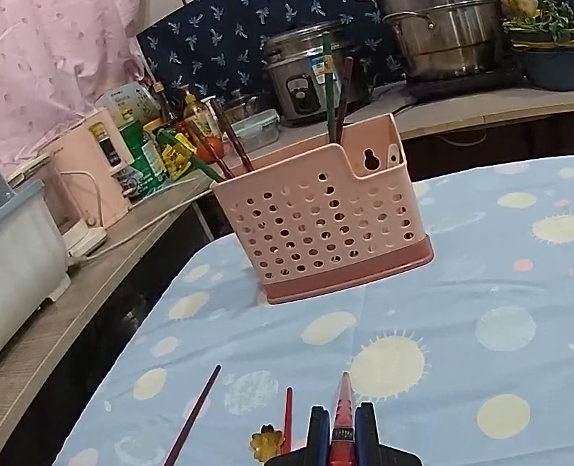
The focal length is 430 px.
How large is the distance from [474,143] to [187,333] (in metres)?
0.68

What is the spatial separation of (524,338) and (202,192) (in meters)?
0.71

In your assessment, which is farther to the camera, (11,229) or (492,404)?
(11,229)

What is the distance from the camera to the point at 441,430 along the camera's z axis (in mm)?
237

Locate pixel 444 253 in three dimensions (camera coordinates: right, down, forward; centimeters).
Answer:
(15.9, 1.8, 41.5)

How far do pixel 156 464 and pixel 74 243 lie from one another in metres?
0.58

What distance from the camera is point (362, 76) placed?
111.9 centimetres

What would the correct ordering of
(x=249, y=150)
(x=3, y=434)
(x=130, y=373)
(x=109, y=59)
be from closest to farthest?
1. (x=3, y=434)
2. (x=130, y=373)
3. (x=249, y=150)
4. (x=109, y=59)

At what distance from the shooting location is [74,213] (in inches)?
32.75

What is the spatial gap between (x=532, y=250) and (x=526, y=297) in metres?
0.07

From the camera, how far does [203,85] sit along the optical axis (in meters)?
1.46

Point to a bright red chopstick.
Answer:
[343, 435]

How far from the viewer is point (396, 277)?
41.2cm

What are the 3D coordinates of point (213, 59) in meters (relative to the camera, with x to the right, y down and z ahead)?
(-0.264, -0.610, 1.391)

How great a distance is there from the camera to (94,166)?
2.883 ft

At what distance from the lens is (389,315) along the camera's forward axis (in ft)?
1.18

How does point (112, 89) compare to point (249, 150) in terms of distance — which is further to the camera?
point (112, 89)

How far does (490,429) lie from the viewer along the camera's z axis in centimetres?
22.2
